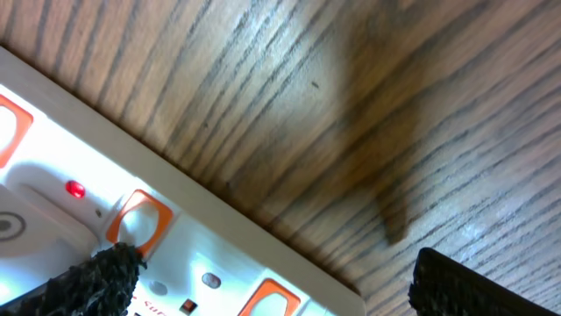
Tell me how much farther the gripper must advance to line up with the orange switch at <140, 219>. [cm] Answer: About 0.5 cm along the axis.
How far forward must the end effector still travel before its fingertips draw even with the red light in cm? Answer: It's 0.7 cm.
